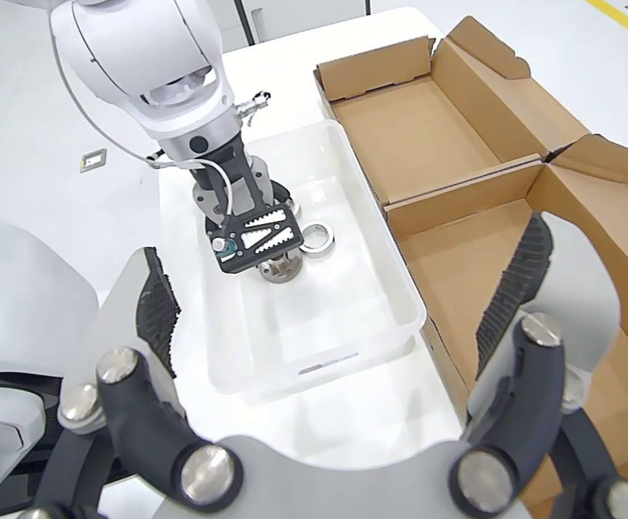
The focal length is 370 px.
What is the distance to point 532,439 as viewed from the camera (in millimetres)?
63

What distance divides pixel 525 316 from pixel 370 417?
0.341 meters

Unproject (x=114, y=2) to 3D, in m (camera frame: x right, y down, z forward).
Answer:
(-0.135, -0.171, 0.240)

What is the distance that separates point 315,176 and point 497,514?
1.699 feet

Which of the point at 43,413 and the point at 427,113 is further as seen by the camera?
the point at 427,113

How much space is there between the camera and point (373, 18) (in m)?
0.758

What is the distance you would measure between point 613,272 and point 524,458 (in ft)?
1.351

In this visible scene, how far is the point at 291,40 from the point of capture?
75.2cm

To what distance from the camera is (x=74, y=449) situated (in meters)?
0.081

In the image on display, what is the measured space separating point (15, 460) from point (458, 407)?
0.529 m

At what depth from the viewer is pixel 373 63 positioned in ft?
1.964

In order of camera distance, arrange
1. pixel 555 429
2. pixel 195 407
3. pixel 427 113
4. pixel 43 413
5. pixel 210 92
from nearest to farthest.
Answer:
pixel 555 429
pixel 210 92
pixel 195 407
pixel 43 413
pixel 427 113

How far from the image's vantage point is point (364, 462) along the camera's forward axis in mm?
364

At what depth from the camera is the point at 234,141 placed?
1.053 ft

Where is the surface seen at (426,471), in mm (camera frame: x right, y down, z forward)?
(18, 35, 61)

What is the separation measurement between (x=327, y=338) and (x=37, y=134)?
2062mm

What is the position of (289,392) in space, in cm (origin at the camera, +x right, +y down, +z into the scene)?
(-2.9, 14.1, 41.2)

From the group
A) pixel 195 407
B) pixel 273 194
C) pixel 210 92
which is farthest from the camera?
pixel 195 407

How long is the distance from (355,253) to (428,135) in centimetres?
24.1

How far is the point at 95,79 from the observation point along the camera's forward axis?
0.862 ft

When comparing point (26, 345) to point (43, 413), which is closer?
point (26, 345)

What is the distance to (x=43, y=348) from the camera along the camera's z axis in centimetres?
44.4

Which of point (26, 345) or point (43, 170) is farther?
point (43, 170)
